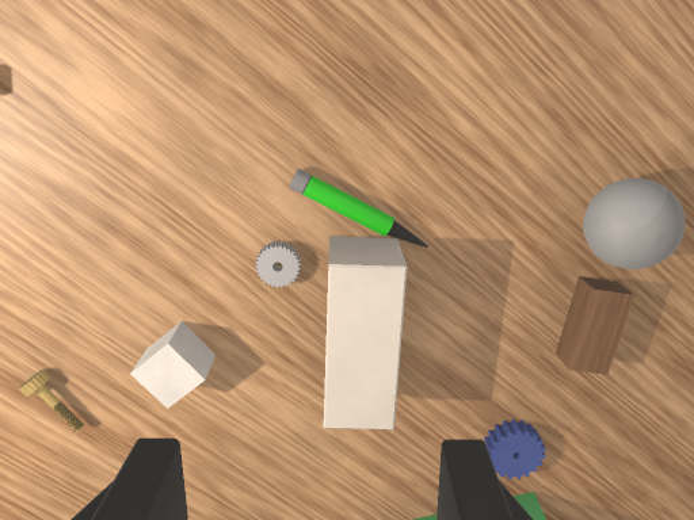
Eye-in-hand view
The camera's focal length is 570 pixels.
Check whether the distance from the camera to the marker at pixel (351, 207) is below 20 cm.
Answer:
no
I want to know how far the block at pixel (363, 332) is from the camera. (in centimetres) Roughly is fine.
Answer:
34 cm
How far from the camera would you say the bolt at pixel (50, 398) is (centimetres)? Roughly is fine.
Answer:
41 cm
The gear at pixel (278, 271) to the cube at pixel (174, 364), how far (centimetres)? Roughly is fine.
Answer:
9 cm
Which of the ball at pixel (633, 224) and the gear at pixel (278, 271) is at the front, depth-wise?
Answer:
the ball
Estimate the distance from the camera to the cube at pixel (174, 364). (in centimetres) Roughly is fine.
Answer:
37 cm
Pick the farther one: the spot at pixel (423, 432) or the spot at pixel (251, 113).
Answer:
the spot at pixel (423, 432)
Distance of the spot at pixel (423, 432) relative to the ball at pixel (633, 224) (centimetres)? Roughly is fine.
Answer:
22 cm
